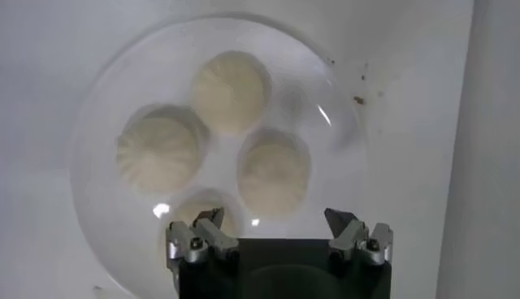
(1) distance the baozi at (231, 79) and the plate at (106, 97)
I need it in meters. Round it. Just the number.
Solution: 0.13
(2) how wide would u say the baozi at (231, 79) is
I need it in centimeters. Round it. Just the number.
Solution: 9
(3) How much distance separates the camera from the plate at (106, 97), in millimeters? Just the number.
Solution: 266
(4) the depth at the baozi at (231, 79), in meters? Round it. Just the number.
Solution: 0.30
